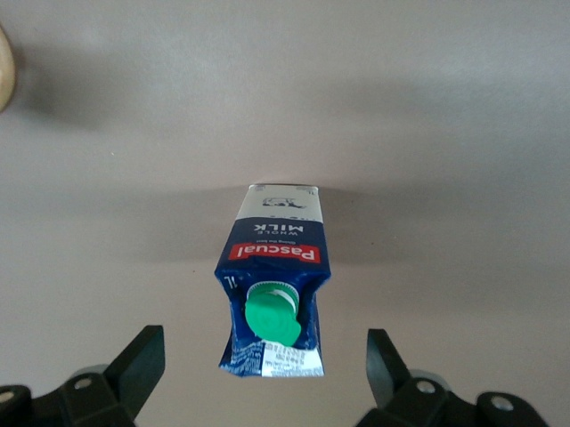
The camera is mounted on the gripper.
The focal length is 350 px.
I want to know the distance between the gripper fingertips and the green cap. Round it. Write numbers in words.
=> three centimetres
